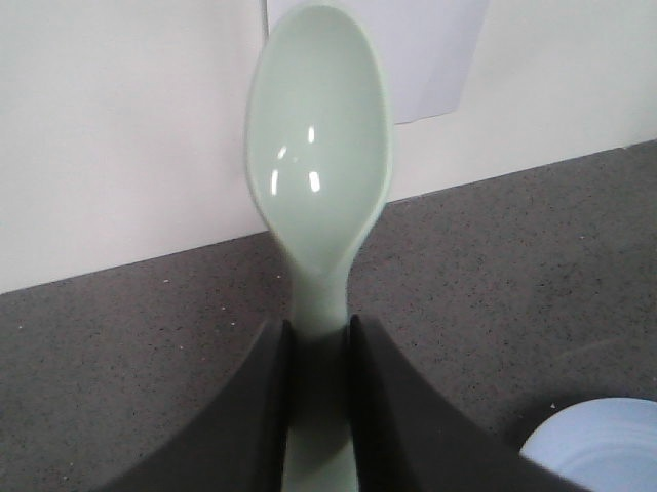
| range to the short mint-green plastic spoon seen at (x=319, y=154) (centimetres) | 13.1 |
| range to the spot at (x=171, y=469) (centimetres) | 6.3 |
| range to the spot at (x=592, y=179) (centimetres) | 60.7 |
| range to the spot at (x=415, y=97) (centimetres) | 49.5 |
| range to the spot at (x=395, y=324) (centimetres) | 48.5 |
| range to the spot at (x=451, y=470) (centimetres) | 6.2 |
